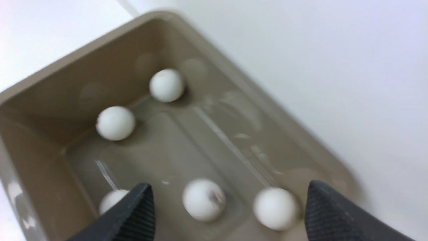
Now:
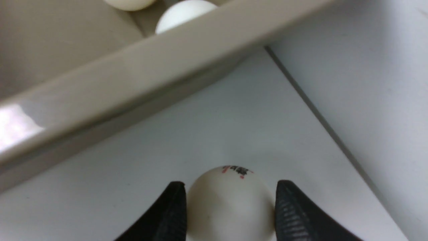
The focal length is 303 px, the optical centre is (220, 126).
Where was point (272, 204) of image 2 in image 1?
on the gripper
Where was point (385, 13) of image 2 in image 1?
[370, 203]
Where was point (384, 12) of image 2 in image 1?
[369, 202]
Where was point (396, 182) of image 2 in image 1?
out of view
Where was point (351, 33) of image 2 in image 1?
[357, 204]
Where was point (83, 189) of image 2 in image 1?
out of view
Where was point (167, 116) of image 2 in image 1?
out of view
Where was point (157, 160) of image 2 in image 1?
out of view
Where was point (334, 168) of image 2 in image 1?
out of view
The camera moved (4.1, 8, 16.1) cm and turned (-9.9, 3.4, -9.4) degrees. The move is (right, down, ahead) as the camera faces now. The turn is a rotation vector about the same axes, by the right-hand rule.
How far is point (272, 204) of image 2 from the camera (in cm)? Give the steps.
In image 1: it moves with the camera, so can't triangulate
Depth ≈ 11.9 cm
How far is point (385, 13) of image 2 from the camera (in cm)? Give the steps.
In image 1: (370, 203)
Lens distortion: small
Without the rotation = (370, 203) rotated by (9.9, -3.4, 9.4) degrees = (334, 169)
Disparity in y = 169 - 13 = 156 px
Pixels from centre = 169 - 126 = 43 px
Depth = (focal length × move down - pixels from centre × move ahead) / disparity = (303 × 8 - 43 × 16.1) / 156 = (2424 - 692.3) / 156 = 1731.7 / 156 = 11.1 cm
